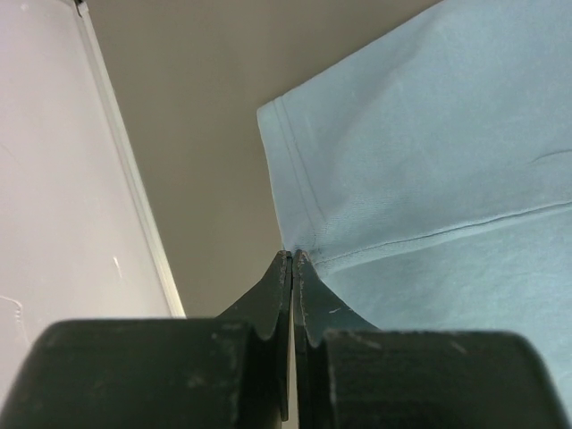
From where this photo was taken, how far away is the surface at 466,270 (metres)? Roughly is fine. About 0.27 m from the camera.
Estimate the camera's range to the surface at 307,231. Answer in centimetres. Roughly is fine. I'd estimate 31 cm.
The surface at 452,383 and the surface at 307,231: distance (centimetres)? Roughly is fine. That's roughly 28 cm.
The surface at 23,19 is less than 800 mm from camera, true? Yes.
